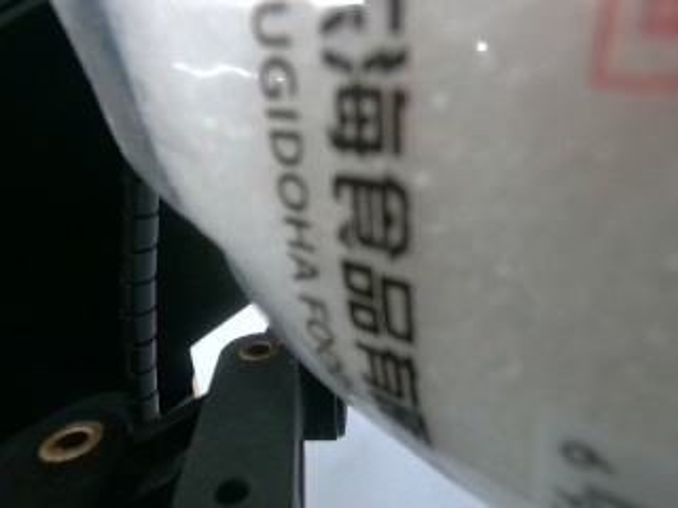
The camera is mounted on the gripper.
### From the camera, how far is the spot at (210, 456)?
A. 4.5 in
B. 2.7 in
B

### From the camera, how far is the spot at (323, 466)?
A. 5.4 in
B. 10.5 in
B

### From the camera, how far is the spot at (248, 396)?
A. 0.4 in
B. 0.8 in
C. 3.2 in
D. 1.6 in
C

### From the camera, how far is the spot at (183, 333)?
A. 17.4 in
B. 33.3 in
A

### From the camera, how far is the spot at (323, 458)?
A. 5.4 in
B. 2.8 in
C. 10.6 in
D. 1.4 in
C

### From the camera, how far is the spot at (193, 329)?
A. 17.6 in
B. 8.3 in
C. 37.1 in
A

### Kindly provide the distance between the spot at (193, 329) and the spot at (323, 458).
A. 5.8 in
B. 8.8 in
B

